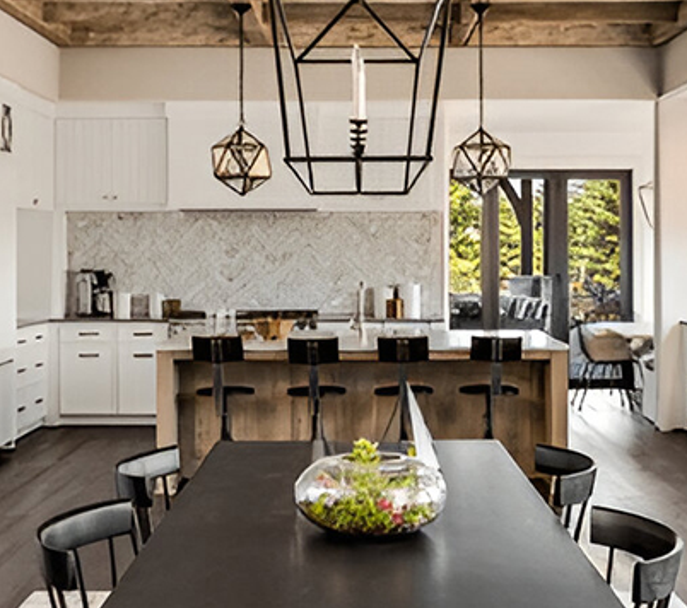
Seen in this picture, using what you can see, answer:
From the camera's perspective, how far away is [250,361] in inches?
220

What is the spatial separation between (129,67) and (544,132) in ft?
14.6

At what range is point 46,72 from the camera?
739 cm

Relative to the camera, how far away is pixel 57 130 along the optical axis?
7899 millimetres

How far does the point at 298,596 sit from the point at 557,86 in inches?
249

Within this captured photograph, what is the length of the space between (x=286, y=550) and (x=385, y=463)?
12.8 inches

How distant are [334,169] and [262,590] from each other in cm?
611

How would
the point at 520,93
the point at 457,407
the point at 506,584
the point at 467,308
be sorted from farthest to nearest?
the point at 467,308
the point at 520,93
the point at 457,407
the point at 506,584

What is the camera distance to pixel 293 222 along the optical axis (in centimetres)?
818

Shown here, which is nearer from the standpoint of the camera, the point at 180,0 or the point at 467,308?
the point at 180,0

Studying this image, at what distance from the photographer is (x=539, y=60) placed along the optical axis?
24.5 feet

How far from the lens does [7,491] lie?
19.2 feet

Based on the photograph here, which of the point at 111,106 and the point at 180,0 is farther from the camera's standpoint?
the point at 111,106

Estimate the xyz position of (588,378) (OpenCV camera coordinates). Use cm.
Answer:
(261, 79, 1019)

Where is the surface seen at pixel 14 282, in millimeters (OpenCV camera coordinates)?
(-2321, -153, 6848)

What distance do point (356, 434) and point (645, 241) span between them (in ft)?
18.3

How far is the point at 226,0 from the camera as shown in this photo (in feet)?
20.3

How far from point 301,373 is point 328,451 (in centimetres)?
271

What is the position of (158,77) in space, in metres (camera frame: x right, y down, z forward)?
(-1.47, -1.79, 7.60)

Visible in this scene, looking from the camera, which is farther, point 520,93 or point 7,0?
point 520,93

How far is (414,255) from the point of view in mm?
8127

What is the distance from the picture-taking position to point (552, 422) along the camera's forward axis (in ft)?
17.9

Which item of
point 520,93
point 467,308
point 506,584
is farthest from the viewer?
point 467,308
